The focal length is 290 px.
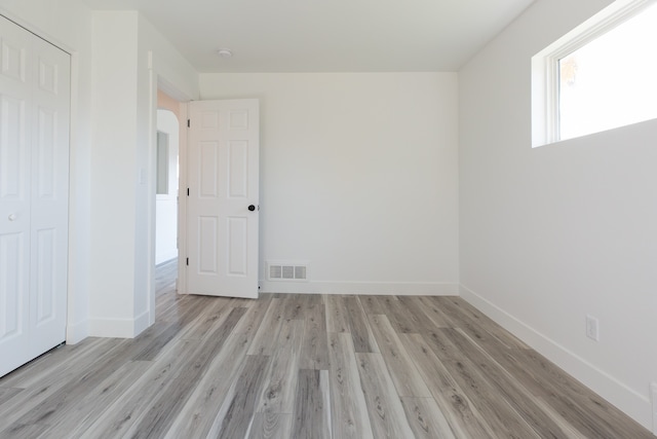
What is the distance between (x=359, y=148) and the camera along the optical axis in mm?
3289

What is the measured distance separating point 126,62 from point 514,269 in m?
3.43

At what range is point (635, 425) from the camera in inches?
53.0

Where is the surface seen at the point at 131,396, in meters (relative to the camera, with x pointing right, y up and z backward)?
(-1.03, -0.92, -1.51)

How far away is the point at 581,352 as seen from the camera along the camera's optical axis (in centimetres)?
170

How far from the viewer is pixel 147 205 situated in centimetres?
235

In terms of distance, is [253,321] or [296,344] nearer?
[296,344]

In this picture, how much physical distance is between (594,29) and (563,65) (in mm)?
306

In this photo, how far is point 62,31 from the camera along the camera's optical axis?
6.42 feet

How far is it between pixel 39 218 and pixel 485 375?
296cm

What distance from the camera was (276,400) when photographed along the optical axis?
1480 mm

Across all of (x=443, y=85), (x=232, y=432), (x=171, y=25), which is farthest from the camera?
(x=443, y=85)

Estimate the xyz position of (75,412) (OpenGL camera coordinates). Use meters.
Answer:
(-1.21, -0.93, -1.38)

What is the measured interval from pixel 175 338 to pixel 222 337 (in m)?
0.35

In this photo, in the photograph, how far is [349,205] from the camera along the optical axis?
330 centimetres

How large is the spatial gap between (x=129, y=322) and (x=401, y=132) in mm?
3131

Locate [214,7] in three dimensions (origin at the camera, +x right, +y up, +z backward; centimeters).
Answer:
(-86, 159, -217)

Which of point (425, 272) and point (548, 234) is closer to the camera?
point (548, 234)

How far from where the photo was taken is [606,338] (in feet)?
5.12

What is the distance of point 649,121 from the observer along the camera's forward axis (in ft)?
4.42

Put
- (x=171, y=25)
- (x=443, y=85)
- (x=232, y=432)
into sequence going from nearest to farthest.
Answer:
1. (x=232, y=432)
2. (x=171, y=25)
3. (x=443, y=85)

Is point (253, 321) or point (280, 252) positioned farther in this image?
point (280, 252)

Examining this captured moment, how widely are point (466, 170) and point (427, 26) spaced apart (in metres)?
1.43
